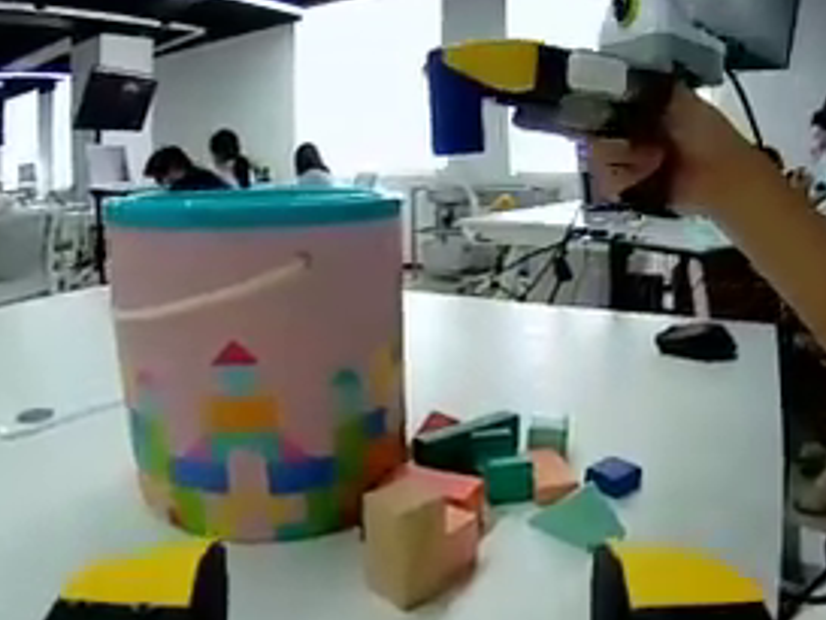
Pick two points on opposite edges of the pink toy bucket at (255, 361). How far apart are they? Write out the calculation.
Actual size ≈ 17.3 cm
Edges: (122, 371), (403, 359)
Apparent size = sqrt((403 - 122)^2 + (371 - 359)^2) = 281 px
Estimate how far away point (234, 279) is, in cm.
32.9
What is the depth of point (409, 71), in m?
5.28
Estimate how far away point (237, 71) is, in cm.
605.2
